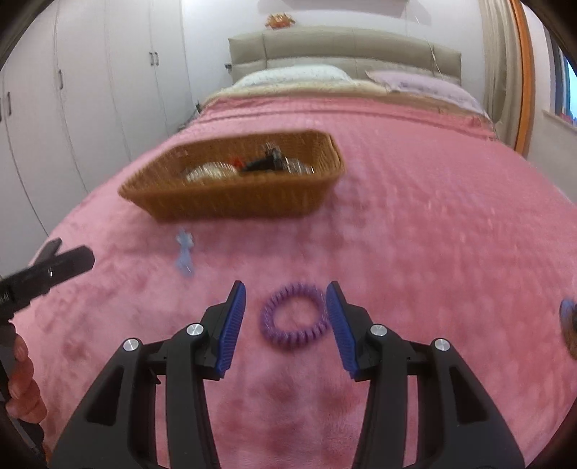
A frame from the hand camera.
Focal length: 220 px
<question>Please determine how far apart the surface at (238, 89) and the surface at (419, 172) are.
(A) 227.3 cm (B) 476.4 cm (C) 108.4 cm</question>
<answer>C</answer>
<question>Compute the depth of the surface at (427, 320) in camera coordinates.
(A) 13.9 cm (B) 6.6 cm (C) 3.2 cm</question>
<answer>A</answer>
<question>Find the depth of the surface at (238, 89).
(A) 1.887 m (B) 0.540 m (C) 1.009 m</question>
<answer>C</answer>
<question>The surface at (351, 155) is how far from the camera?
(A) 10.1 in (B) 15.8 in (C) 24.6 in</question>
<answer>B</answer>
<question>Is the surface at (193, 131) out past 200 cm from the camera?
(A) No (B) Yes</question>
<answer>A</answer>
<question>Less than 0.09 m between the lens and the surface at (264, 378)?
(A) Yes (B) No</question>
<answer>B</answer>
